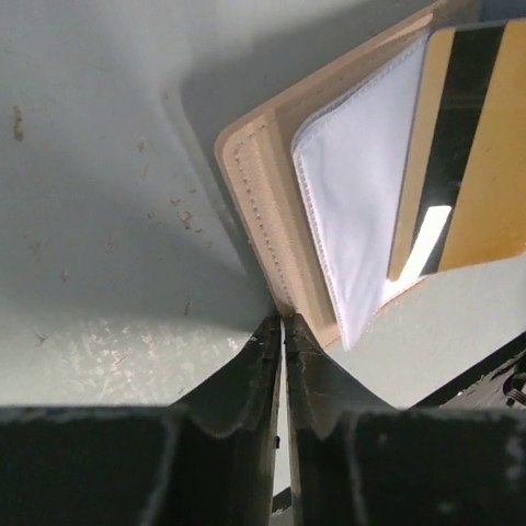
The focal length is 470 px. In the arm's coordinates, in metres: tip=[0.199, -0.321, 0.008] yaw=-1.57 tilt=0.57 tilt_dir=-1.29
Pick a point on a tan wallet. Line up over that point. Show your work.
Tan wallet: pixel (255, 186)
Spot straight below the gripper: (275, 319)
Gap right in the picture ≈ -0.006 m
Gap up in the picture ≈ 0.054 m
Picture right, in the arm's axes = (cos(yaw), sin(yaw)) = (cos(-1.57), sin(-1.57)) = (0.001, -1.000)
Picture up, in the arm's axes = (-sin(yaw), cos(yaw)) = (1.000, 0.001)
Move = gap right × picture right + gap up × picture up = -0.006 × (0.001, -1.000) + 0.054 × (1.000, 0.001) = (0.054, 0.006) m
New position = tip + move = (0.199, -0.321) + (0.054, 0.006) = (0.253, -0.315) m
Distance to move = √(0.054² + 0.006²) = 0.054 m
Lined up before the move (within 0.02 m)? 0.054 ≥ 0.02, so no
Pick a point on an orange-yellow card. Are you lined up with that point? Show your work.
Orange-yellow card: pixel (517, 132)
Spot straight below the gripper: (275, 319)
Gap right in the picture ≈ 0.070 m
Gap up in the picture ≈ 0.053 m
Picture right, in the arm's axes = (cos(yaw), sin(yaw)) = (cos(-1.57), sin(-1.57)) = (0.001, -1.000)
Picture up, in the arm's axes = (-sin(yaw), cos(yaw)) = (1.000, 0.001)
Move = gap right × picture right + gap up × picture up = 0.070 × (0.001, -1.000) + 0.053 × (1.000, 0.001) = (0.053, -0.070) m
New position = tip + move = (0.199, -0.321) + (0.053, -0.070) = (0.252, -0.391) m
Distance to move = √(0.053² + (-0.070)²) = 0.088 m
Lined up (within 0.02 m)? 0.088 ≥ 0.02, so no
